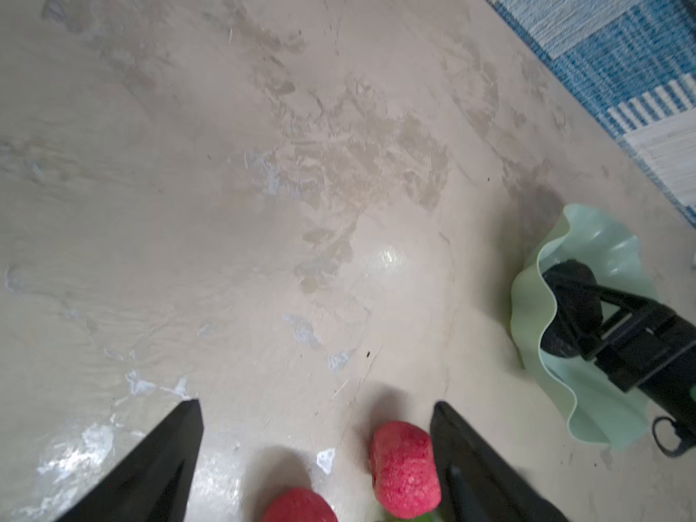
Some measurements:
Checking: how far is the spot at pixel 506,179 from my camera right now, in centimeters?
38.2 cm from the camera.
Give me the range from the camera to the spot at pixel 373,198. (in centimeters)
Close to 27.6 cm.
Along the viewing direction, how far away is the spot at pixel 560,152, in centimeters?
45.4 cm from the camera.
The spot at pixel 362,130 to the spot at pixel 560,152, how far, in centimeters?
I get 34.1 cm.
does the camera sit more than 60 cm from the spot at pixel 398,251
no
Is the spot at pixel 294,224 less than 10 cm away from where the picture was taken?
no
